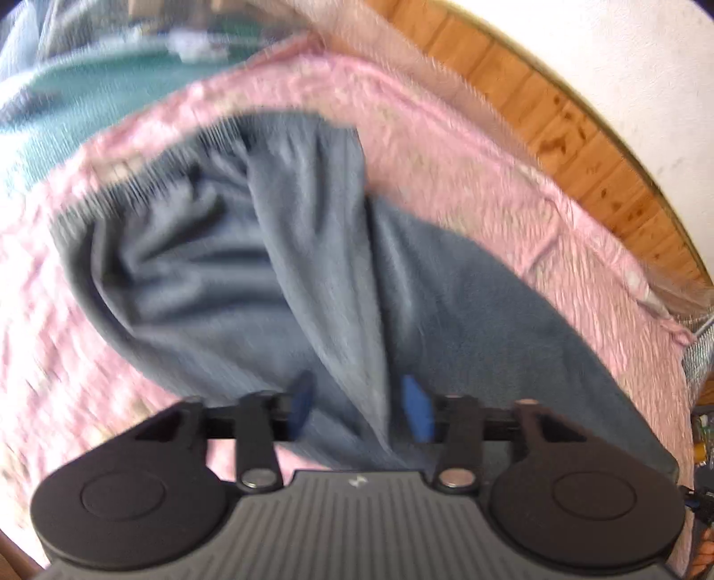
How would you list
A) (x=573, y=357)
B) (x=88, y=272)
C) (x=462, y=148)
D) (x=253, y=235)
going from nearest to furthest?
(x=88, y=272)
(x=253, y=235)
(x=573, y=357)
(x=462, y=148)

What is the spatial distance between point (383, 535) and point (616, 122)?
29.25 inches

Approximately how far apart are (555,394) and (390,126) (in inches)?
16.82

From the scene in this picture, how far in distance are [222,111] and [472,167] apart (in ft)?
1.288

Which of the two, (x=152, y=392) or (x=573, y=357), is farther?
(x=573, y=357)

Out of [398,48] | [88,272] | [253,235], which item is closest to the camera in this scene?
[88,272]

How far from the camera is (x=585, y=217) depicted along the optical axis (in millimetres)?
577

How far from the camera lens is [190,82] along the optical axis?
0.350 m

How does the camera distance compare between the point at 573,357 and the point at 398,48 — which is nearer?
the point at 573,357

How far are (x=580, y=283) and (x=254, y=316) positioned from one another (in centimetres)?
53.4

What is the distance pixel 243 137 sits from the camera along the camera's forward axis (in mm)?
268

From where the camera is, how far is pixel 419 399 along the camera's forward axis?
0.109m

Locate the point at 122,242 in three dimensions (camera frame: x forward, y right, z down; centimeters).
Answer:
(19.6, -17.1, -4.6)

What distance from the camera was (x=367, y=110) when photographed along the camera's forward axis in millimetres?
459

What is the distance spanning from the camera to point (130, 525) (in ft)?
0.126

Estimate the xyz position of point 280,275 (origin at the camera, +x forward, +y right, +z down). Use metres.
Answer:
(0.224, -0.053, -0.021)

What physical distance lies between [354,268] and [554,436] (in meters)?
0.177

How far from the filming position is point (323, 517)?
0.050 m

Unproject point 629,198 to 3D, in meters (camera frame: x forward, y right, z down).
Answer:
(0.526, 0.603, -0.235)

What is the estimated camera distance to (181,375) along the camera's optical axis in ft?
0.587

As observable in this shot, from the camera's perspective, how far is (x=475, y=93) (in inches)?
18.37

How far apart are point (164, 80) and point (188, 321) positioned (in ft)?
1.278

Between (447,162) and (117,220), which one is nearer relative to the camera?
(117,220)
